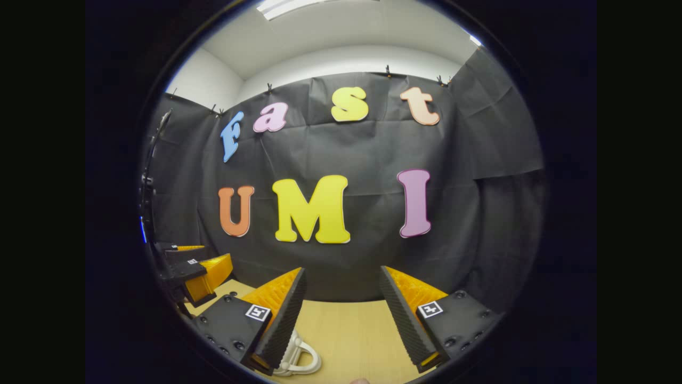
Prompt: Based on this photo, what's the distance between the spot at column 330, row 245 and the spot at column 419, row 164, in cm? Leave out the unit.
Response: 60.8

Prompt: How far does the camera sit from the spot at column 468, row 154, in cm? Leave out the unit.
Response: 74.8

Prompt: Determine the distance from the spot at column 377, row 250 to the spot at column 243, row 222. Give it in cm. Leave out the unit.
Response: 75.9

